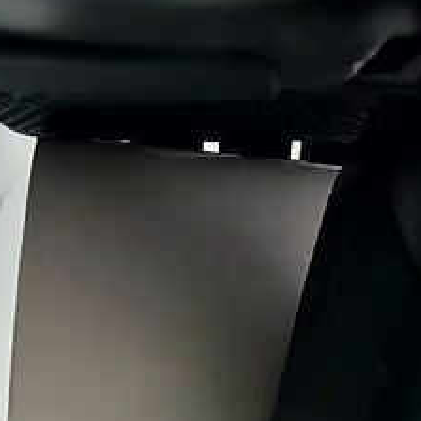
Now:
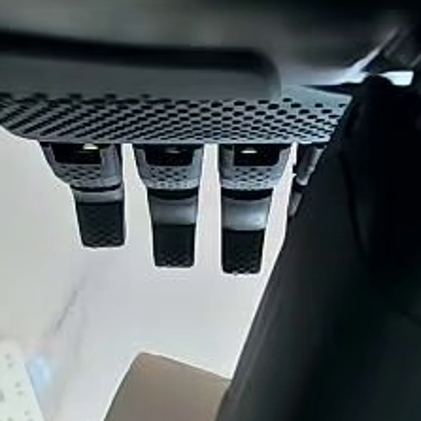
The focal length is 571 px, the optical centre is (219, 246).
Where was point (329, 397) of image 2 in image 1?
on the gripper
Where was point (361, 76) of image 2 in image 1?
on the gripper
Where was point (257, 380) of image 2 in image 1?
on the gripper
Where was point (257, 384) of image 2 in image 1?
on the gripper
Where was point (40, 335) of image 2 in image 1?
out of view
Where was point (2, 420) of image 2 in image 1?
out of view
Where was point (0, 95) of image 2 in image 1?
on the gripper
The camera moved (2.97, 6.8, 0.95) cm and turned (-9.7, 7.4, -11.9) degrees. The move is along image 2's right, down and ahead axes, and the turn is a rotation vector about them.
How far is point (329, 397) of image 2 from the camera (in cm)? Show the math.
Match in image 1: it moves with the camera, so can't triangulate
Depth ≈ 6.5 cm
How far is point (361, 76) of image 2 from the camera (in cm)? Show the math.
Match in image 1: it moves with the camera, so can't triangulate
Depth ≈ 6.2 cm
